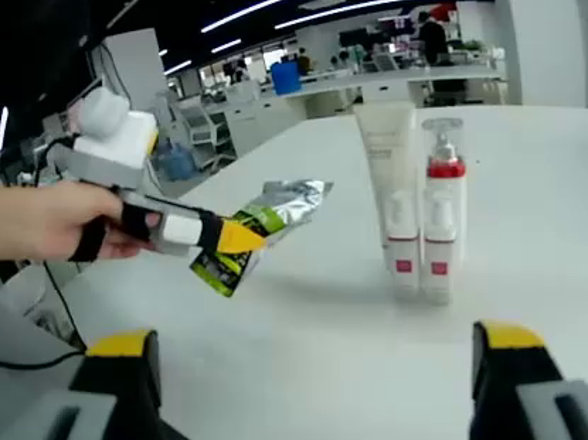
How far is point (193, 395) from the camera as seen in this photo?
240mm

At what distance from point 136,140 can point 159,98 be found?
4305 millimetres

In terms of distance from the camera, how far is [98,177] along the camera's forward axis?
190 millimetres

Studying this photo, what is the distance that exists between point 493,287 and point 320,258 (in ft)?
0.716

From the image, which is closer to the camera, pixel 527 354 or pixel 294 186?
pixel 527 354

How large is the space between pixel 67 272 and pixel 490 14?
6489 millimetres

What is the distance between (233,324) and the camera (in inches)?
12.54

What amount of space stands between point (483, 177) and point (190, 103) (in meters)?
3.718

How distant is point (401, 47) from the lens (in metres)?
4.000

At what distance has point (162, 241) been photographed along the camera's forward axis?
8.49 inches

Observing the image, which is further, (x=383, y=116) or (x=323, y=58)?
(x=323, y=58)

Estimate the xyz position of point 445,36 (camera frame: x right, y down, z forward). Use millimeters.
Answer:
(1977, -2413, 2985)

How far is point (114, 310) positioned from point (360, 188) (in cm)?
47.4

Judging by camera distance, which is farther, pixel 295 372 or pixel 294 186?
pixel 294 186

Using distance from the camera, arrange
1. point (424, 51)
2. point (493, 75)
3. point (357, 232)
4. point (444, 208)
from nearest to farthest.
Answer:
1. point (444, 208)
2. point (357, 232)
3. point (493, 75)
4. point (424, 51)

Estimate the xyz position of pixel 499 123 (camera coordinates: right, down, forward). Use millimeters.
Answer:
(590, -270, 673)

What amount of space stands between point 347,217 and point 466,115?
0.696 metres

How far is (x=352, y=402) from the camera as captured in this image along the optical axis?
20.4 cm

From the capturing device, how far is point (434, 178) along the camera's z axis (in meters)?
0.244

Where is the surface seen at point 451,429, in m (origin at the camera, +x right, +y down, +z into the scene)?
(0.110, 0.157, 0.154)

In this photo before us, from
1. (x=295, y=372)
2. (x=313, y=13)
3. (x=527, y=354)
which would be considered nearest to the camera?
(x=527, y=354)

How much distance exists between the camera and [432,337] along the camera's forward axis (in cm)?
23.3

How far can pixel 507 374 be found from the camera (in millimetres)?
63
